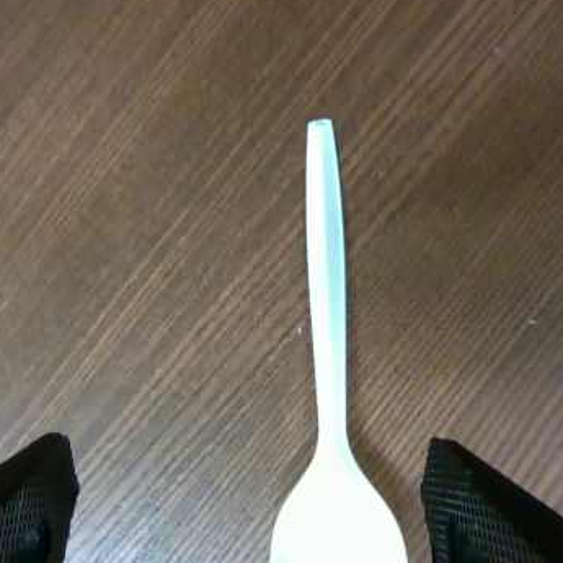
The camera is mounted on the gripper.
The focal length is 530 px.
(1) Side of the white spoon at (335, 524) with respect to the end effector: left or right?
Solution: right
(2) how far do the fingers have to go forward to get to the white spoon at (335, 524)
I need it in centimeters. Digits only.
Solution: 3.3
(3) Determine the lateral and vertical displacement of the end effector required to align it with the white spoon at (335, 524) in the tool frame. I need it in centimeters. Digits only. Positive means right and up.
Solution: (2.4, -5.6)
